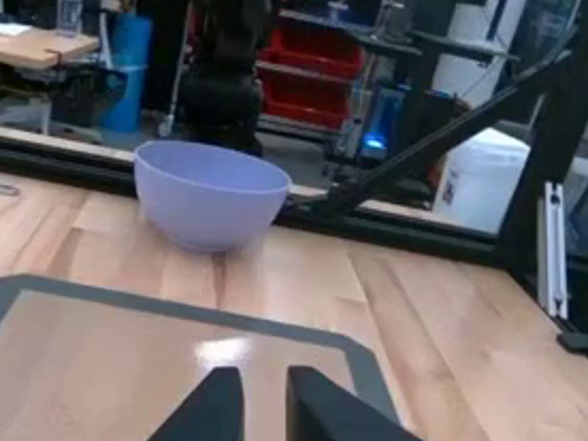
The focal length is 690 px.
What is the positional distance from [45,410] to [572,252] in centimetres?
65.2

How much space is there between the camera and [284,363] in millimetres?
486

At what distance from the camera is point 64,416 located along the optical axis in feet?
1.205

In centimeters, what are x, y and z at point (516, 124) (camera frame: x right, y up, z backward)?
(24.3, 10.4, -81.2)

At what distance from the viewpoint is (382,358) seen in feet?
1.746

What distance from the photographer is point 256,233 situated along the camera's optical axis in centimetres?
65.4

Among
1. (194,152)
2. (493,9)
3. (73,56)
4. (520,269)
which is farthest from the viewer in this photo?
(493,9)

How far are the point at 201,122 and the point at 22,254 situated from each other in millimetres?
257

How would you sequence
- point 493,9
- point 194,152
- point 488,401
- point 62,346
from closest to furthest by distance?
1. point 62,346
2. point 488,401
3. point 194,152
4. point 493,9

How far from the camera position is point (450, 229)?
2.739 ft

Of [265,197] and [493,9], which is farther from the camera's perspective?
[493,9]

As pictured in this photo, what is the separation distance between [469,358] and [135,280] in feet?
0.914

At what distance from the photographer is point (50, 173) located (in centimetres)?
73.6

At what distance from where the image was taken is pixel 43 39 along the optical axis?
2134 millimetres

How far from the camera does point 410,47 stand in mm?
3631

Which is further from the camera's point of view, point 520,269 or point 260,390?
point 520,269

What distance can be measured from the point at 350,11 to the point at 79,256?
333.8cm

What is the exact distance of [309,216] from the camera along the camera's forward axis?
779mm

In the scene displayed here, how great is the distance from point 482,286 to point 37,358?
48.4cm

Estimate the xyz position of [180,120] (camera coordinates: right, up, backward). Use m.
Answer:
(-0.122, 0.106, -0.735)

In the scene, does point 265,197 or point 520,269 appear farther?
point 520,269

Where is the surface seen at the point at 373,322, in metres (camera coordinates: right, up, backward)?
(0.066, -0.087, -0.592)

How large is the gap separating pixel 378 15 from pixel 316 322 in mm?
3348
